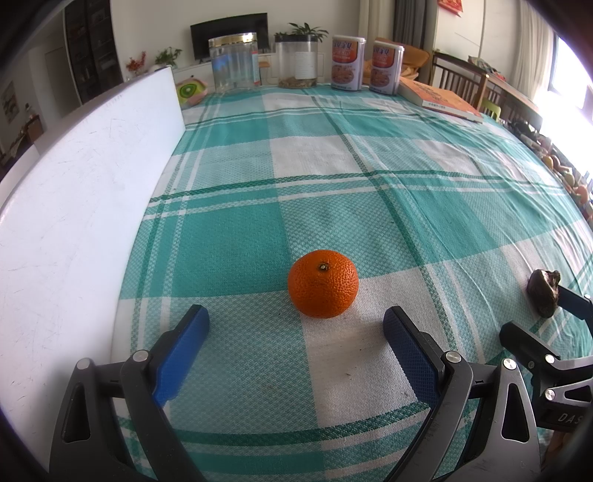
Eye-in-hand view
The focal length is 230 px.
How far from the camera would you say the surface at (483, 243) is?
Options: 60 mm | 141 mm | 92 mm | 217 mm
141 mm
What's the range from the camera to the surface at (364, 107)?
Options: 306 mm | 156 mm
306 mm
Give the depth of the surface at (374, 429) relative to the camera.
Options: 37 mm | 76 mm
76 mm
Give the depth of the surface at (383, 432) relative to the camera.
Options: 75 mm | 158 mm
75 mm
